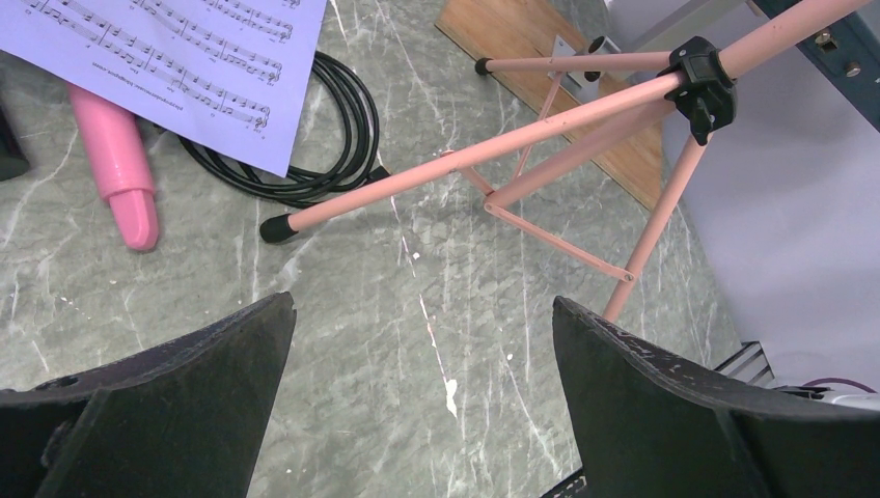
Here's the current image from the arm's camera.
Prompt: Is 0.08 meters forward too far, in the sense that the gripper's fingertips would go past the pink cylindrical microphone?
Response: no

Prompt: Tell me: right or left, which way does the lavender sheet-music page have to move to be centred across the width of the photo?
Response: right

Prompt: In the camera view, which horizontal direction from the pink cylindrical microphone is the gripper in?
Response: right

